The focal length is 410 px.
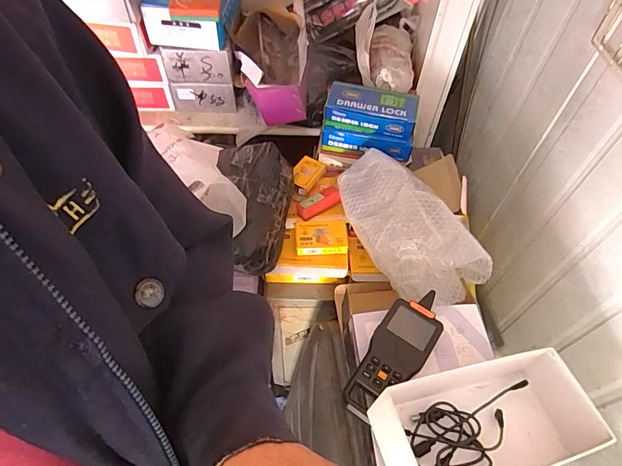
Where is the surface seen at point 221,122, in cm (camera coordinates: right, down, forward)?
(-19.9, -24.6, 91.6)

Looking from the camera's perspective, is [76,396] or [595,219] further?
[595,219]

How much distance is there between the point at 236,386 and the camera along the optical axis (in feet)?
0.889

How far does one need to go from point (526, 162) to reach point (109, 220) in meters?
0.773

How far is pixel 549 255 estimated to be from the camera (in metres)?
0.716

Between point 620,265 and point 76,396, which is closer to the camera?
point 76,396

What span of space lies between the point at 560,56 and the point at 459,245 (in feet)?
1.211

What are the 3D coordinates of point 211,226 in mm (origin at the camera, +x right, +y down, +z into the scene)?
(-89, -6, 371)

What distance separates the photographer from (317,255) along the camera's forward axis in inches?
30.59

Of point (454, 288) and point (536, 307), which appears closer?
point (454, 288)

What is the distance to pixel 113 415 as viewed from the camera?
0.212 m

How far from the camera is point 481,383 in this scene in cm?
57.1

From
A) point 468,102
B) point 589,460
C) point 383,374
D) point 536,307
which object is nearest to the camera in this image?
point 383,374

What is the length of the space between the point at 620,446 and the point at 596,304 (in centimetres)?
19.1

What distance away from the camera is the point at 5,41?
0.185 meters

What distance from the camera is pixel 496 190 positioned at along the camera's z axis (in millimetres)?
921

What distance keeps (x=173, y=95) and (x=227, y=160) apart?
0.243 m

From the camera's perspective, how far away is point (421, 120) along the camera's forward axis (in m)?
1.006

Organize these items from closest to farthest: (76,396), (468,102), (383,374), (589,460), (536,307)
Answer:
(76,396) < (383,374) < (589,460) < (536,307) < (468,102)

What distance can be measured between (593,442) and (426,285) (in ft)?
0.883

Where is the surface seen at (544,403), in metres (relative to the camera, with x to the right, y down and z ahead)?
(0.312, 0.228, 0.550)

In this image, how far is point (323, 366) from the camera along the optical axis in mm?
700

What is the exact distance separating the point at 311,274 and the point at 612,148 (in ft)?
1.669
